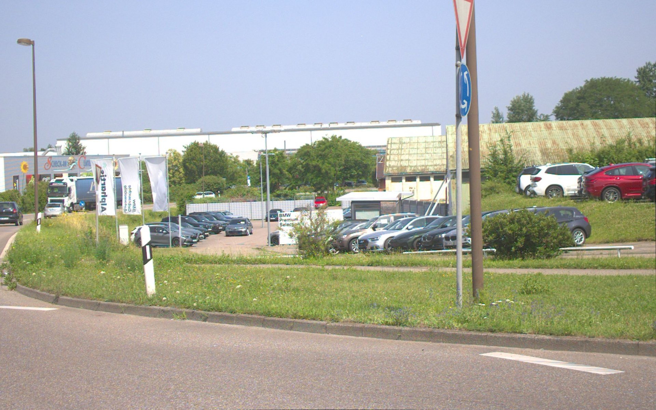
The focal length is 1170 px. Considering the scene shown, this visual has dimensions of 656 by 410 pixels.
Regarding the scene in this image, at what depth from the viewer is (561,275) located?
21902mm

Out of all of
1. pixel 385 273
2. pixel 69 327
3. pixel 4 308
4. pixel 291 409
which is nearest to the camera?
pixel 291 409

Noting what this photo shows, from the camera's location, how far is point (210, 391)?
357 inches

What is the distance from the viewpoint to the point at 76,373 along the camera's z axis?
10291 millimetres

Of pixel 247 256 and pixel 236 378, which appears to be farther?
pixel 247 256

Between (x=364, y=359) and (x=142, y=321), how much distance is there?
4.49 meters

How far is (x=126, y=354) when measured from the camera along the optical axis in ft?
37.4

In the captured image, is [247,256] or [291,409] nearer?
[291,409]

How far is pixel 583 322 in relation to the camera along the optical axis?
1290 centimetres

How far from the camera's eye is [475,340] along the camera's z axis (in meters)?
11.3

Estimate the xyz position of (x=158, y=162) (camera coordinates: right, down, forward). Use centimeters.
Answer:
(-1060, -243, 7431)

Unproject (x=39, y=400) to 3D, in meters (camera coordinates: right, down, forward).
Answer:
(-2.19, 1.51, 8.94)

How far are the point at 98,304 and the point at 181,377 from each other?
254 inches

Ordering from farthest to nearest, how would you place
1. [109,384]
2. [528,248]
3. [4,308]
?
[528,248] > [4,308] > [109,384]

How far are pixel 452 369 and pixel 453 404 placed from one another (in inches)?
63.8

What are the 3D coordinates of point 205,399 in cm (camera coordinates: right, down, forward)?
(-90, 147, 869)

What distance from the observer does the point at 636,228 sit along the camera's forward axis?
41149 mm

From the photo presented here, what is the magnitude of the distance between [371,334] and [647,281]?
8712 millimetres

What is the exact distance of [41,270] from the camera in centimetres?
2046

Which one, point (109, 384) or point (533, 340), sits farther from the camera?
point (533, 340)

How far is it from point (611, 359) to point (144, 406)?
424 cm

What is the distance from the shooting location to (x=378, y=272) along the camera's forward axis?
80.2 feet

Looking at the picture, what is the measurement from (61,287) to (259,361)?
8.38 meters
